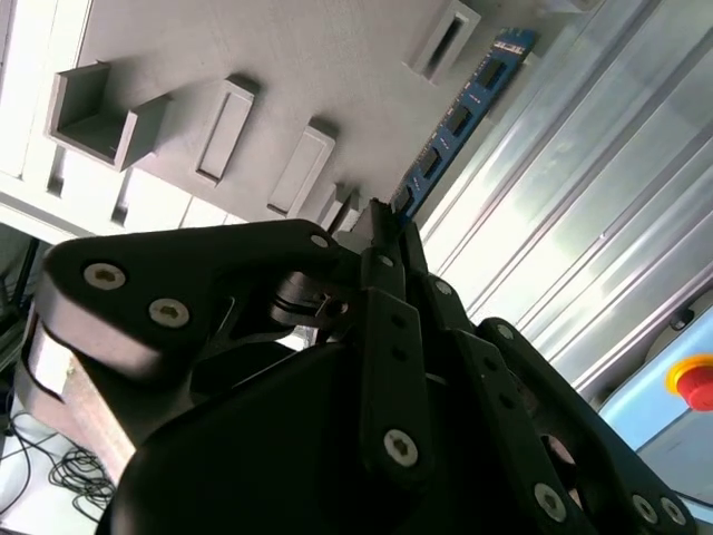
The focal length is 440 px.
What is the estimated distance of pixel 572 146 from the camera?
253 mm

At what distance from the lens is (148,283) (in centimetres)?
7.8

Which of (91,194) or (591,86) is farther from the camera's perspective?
(91,194)

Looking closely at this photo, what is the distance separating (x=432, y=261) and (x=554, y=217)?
0.264ft

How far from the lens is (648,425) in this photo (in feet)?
1.047

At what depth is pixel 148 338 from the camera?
0.069 metres

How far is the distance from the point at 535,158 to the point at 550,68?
4.9 cm

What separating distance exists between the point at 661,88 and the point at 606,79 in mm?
32

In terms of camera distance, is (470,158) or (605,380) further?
(605,380)

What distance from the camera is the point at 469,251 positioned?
0.949ft

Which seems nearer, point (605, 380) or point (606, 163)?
point (606, 163)

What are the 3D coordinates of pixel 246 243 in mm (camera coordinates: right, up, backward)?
(-25, 5, -102)

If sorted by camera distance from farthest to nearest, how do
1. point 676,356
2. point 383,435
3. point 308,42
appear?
1. point 676,356
2. point 308,42
3. point 383,435

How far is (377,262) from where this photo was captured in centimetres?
12.1

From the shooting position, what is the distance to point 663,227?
0.279 meters

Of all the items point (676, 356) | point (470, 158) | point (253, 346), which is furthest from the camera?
point (676, 356)

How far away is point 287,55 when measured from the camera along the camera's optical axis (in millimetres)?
224

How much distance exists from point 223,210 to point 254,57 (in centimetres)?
9.2

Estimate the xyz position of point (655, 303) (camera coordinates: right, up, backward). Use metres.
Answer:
(0.212, -0.028, -0.308)

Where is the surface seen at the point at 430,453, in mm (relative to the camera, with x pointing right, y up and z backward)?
(12, -30, -69)

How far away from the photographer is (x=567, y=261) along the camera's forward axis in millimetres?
292

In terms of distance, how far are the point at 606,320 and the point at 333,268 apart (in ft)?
0.903

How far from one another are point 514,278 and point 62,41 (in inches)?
11.68
